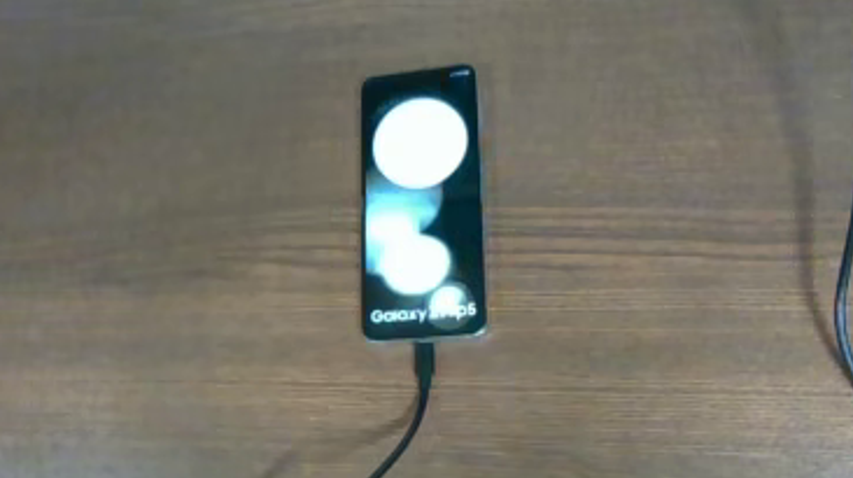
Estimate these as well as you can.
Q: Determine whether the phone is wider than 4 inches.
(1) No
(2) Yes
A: (1) No
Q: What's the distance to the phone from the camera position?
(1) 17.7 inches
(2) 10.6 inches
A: (1) 17.7 inches
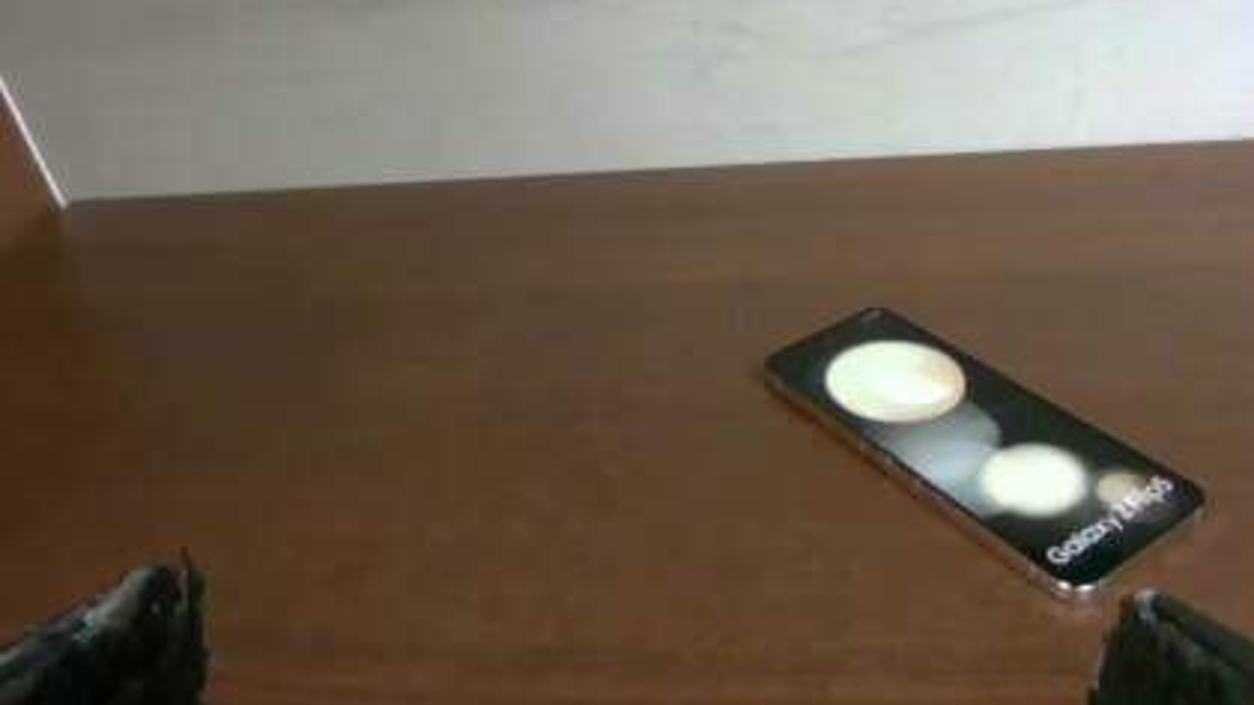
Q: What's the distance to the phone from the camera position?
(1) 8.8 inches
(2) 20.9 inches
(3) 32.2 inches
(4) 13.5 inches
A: (4) 13.5 inches
